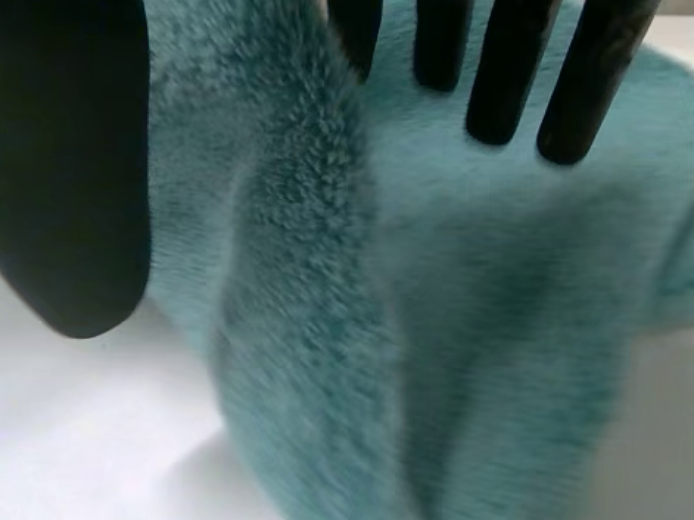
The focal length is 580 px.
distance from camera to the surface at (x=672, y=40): 494 mm
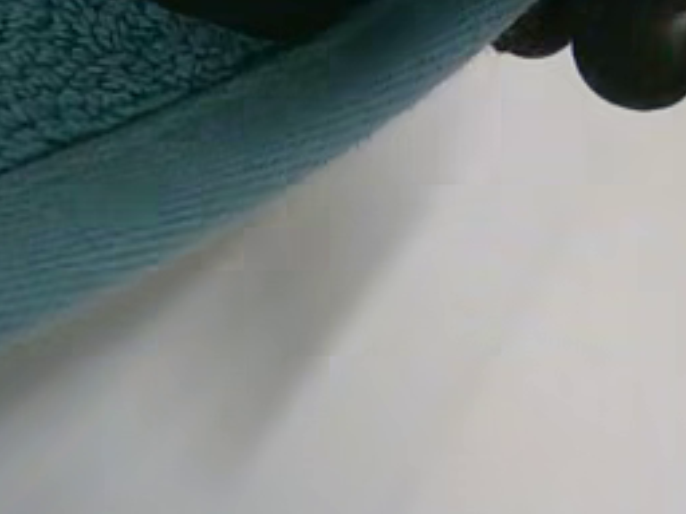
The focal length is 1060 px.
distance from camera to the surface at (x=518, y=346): 295 mm
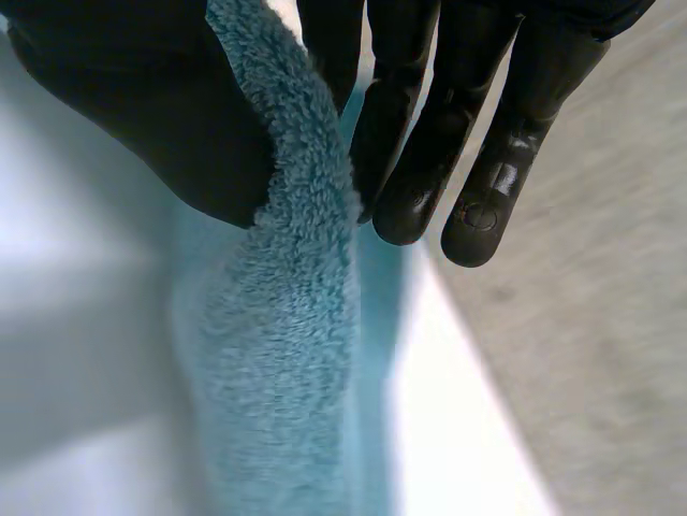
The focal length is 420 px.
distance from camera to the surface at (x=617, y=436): 530 mm
